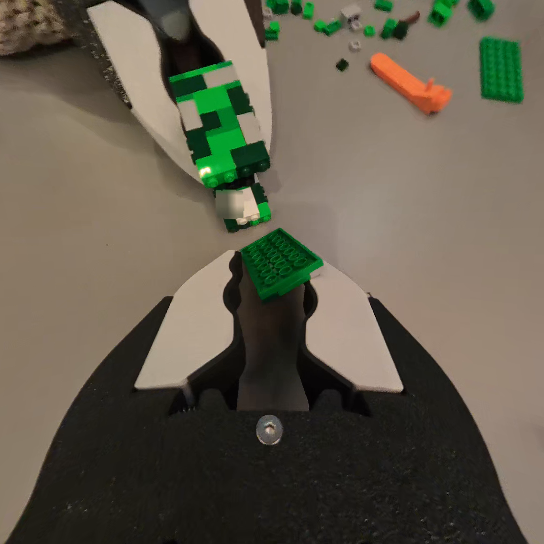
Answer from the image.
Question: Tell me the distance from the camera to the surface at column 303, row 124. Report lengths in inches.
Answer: roughly 7.2 inches

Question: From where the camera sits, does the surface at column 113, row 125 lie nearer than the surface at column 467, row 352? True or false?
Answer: false

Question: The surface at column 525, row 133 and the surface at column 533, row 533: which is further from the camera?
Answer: the surface at column 525, row 133

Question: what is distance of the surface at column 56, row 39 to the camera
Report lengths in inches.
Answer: roughly 7.3 inches

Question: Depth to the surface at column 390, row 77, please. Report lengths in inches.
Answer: roughly 7.5 inches

